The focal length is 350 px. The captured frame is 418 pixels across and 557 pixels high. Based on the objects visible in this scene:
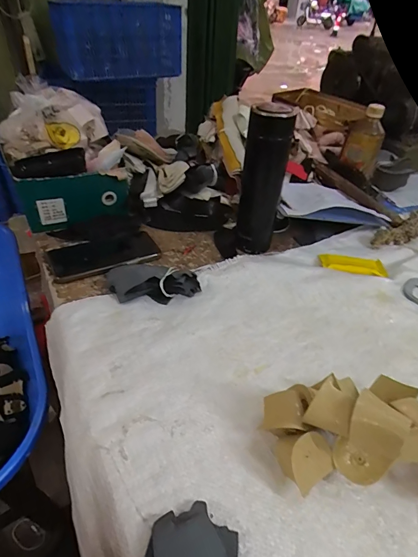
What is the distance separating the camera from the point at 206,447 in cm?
33.7

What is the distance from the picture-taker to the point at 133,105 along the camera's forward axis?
2.10 meters

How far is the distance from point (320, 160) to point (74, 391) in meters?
0.69

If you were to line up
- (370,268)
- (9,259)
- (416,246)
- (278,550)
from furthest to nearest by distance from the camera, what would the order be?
(9,259) > (416,246) > (370,268) > (278,550)

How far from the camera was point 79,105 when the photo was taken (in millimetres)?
645

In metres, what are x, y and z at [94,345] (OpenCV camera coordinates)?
(-0.138, 0.081, 0.418)

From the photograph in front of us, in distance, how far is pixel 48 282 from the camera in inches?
19.85

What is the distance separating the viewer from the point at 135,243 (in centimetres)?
61.3

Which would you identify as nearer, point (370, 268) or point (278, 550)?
point (278, 550)

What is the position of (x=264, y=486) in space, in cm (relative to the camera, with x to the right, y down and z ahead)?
(5.1, 19.0, 31.6)

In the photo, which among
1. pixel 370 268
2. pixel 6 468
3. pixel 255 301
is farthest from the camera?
pixel 370 268

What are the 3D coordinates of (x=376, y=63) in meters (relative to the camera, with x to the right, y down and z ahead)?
(0.416, -0.536, 0.861)

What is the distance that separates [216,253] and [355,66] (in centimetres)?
66.6

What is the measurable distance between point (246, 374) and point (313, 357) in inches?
3.61

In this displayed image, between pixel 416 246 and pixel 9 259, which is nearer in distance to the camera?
pixel 416 246

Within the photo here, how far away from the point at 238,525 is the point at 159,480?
0.252ft

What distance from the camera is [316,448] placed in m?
0.31

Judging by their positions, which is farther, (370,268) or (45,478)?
(45,478)

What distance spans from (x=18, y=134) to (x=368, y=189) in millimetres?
717

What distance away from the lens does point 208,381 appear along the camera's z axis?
0.39m

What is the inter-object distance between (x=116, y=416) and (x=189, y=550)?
0.448ft

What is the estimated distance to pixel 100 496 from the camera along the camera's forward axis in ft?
1.00

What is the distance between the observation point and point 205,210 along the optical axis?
671 mm
